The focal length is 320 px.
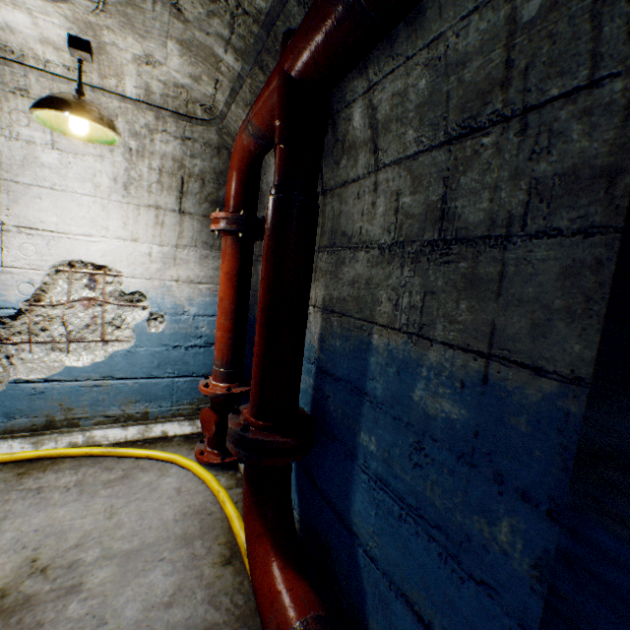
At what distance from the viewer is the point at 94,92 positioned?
2.29 meters

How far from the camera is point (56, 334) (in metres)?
2.75

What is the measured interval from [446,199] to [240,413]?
148cm

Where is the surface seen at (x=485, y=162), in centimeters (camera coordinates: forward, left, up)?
(95, -51, 46)

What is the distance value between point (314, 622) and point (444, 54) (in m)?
2.13

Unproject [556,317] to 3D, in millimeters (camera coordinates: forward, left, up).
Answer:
(775, -594, -6)

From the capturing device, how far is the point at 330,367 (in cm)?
171

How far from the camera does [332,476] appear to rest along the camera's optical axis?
5.39 feet

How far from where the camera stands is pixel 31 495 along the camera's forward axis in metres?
2.28

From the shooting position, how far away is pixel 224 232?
265 centimetres

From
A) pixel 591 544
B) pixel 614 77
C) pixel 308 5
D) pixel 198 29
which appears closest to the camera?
pixel 591 544

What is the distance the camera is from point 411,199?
1.22 metres

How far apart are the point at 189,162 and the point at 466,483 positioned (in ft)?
10.3

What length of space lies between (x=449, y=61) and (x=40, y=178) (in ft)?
10.0

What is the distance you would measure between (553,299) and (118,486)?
9.98ft

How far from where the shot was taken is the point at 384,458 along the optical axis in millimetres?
1299

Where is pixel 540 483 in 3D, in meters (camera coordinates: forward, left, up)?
(0.79, -0.57, -0.42)

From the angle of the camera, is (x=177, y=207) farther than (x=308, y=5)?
Yes

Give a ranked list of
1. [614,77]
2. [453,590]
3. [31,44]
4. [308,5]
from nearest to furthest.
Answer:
[614,77], [453,590], [308,5], [31,44]

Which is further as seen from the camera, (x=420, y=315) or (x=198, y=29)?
(x=198, y=29)

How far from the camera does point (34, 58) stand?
2.07 m

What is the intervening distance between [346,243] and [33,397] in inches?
119

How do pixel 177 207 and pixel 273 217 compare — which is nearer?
pixel 273 217
